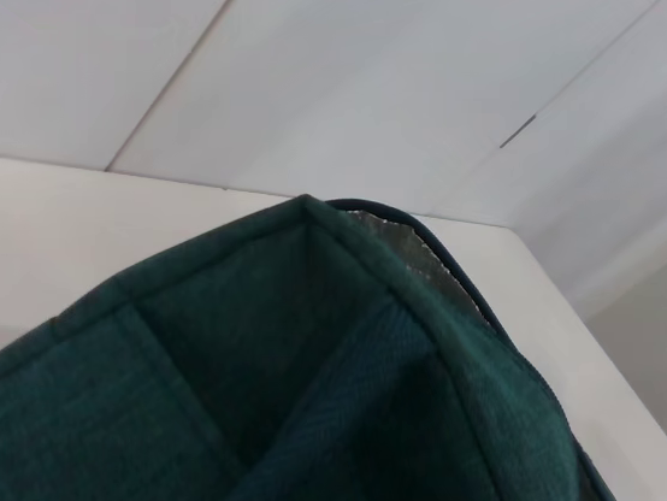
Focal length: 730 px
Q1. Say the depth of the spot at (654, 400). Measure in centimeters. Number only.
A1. 177.6

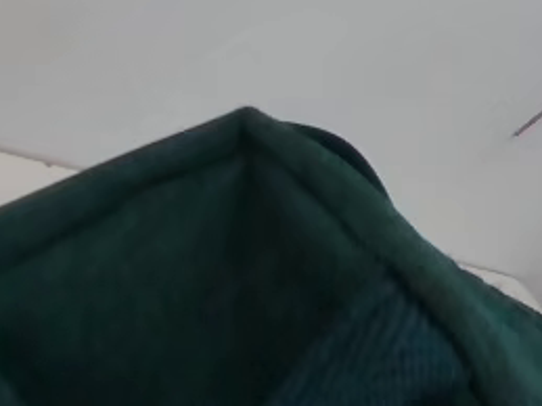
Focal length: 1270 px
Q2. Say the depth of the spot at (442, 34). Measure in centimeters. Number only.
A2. 58.1

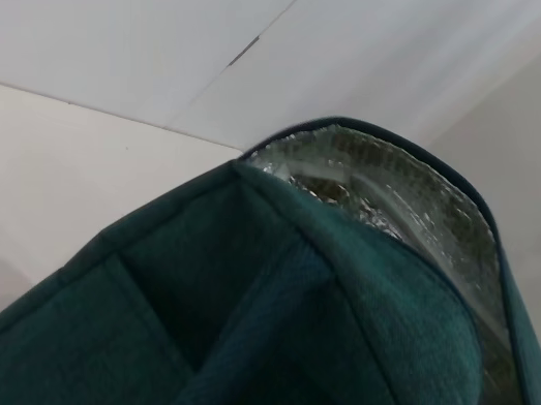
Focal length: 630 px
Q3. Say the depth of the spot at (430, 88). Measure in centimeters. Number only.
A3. 122.7

